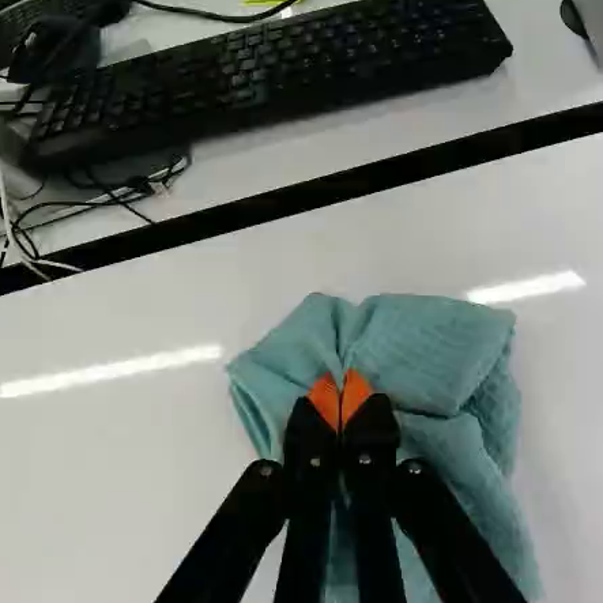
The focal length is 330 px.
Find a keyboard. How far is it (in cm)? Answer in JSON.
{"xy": [409, 41], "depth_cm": 27.0}
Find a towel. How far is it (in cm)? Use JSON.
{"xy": [436, 351], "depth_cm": 19.3}
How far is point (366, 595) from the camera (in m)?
0.085
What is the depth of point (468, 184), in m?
0.260
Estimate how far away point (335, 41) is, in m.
0.281
